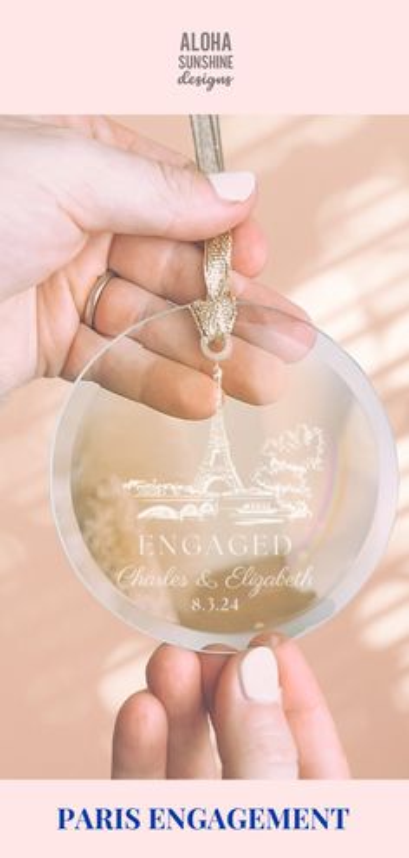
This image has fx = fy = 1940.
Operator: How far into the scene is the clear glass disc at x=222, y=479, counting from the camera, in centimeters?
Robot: It's about 47.5 centimeters away.
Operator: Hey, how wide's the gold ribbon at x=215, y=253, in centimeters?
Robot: 0.6 centimeters wide.
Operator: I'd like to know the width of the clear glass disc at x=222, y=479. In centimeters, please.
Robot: Something like 8.4 centimeters.
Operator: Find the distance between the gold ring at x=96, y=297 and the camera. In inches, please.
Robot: It's about 20.2 inches away.
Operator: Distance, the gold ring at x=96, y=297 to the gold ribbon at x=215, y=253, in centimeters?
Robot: I get 4.1 centimeters.
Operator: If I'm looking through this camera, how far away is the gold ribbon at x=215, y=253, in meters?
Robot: Its depth is about 0.489 meters.
